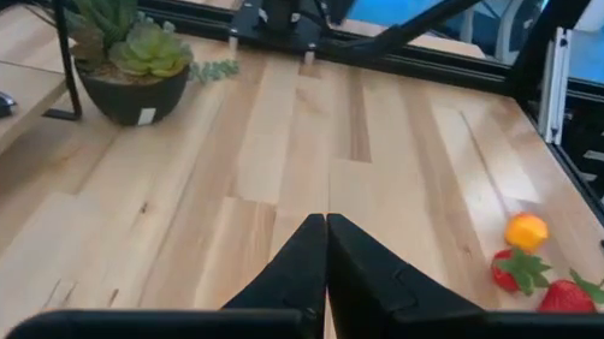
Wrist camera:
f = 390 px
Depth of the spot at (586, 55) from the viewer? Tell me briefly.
It's about 3.164 m away.
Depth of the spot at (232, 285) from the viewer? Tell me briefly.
It's about 0.266 m away.
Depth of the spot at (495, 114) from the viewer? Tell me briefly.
It's about 0.523 m away.
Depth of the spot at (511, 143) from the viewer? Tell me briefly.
It's about 0.474 m away.
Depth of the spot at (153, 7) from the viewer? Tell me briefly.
It's about 0.572 m away.
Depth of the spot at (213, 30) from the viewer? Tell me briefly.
It's about 0.538 m away.
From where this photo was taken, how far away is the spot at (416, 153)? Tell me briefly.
About 0.423 m.
